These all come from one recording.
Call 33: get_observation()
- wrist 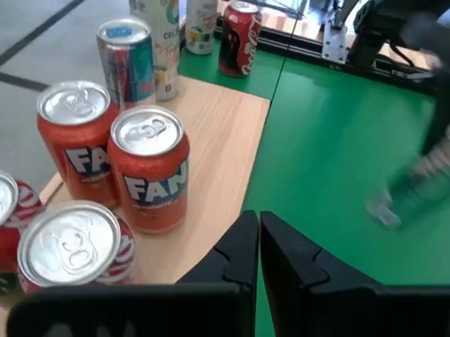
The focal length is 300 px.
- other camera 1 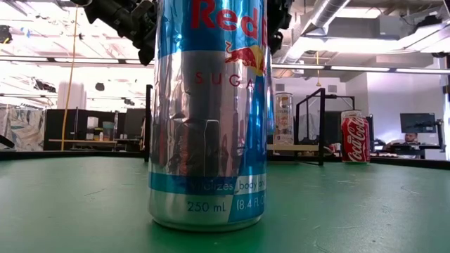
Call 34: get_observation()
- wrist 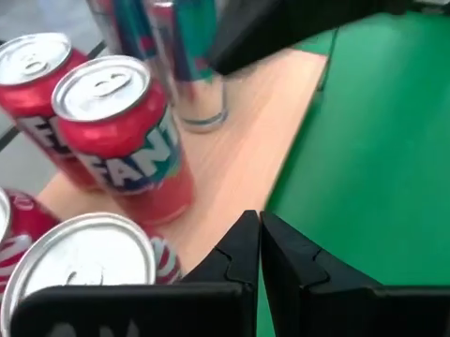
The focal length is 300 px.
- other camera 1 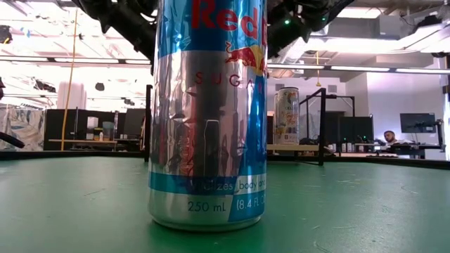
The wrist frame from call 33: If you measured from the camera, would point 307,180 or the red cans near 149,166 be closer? red cans near 149,166
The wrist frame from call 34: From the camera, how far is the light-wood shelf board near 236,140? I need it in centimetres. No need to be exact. 30
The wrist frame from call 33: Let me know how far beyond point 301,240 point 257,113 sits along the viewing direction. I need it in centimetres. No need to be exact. 38
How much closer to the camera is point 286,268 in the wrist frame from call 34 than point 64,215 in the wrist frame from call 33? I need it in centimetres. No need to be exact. 11
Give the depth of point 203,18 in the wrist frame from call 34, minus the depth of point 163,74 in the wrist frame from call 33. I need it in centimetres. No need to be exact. -18
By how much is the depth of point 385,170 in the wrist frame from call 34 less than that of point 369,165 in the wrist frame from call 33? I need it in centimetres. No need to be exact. 17
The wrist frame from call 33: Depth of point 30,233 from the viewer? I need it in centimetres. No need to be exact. 17
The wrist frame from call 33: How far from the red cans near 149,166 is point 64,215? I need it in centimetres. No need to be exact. 7
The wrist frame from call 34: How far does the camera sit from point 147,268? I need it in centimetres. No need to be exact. 11
